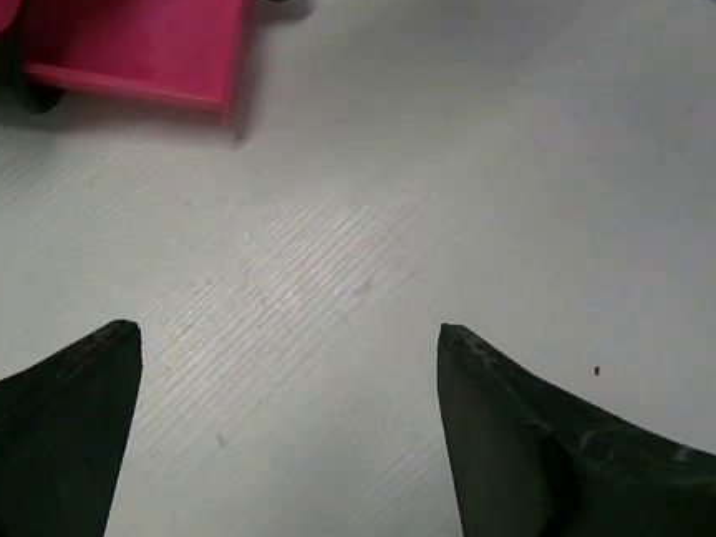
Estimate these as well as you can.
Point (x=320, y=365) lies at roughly 32.1 centimetres from the camera.
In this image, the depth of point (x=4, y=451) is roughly 8.3 centimetres.
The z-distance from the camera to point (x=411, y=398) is 32.0 centimetres.
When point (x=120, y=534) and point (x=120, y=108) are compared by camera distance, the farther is point (x=120, y=108).
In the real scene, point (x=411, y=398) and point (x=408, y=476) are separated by 3.6 centimetres, point to point.
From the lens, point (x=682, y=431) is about 32.4 centimetres away.
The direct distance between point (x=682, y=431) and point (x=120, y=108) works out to 33.1 centimetres.
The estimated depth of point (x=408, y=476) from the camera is 31.2 centimetres.
